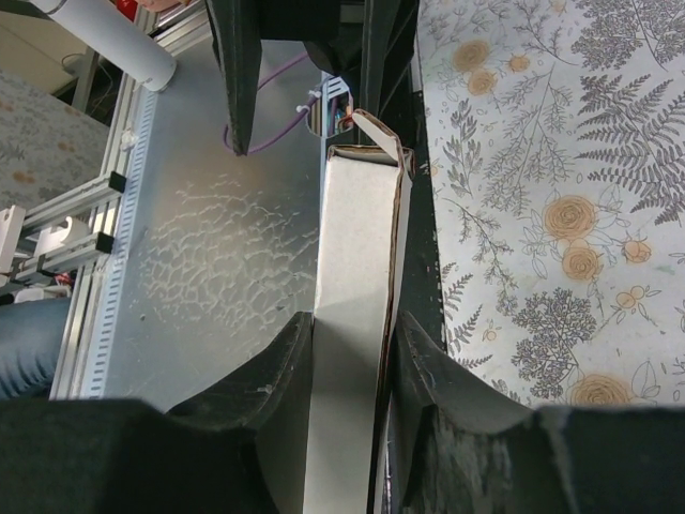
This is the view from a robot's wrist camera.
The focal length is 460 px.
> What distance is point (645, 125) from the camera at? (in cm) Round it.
Point (645, 125) sits about 37 cm away.
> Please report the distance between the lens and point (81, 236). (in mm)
About 763 mm from the camera.
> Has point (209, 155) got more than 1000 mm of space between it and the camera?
no
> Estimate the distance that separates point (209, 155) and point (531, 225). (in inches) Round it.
Roughly 18 in.
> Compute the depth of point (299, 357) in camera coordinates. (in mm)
Depth: 99 mm.
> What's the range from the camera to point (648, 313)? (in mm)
Looks like 325 mm.
